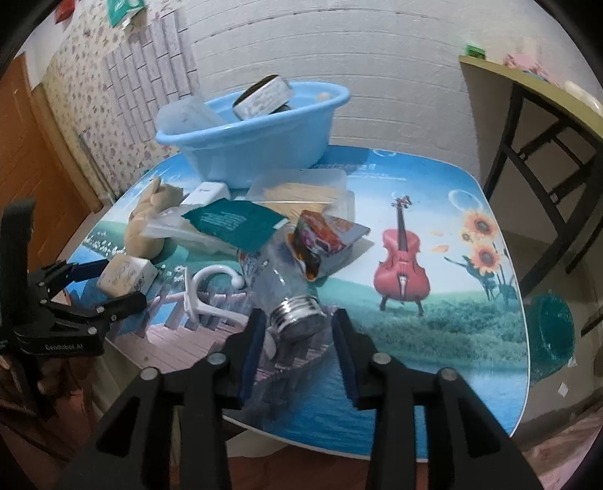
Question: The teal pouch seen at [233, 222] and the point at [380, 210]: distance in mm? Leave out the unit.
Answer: 142

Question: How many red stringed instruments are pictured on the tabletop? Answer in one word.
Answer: One

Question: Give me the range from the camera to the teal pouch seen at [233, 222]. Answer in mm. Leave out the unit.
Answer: 162

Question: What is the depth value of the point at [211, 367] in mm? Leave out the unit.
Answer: 69

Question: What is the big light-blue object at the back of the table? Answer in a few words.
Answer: A plastic tub

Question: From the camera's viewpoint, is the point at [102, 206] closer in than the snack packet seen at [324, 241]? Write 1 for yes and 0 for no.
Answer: 0

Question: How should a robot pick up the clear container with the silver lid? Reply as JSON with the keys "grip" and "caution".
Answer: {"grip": "close the fingers evenly around its sides", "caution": "use gentle force and avoid catching the packets beside it"}

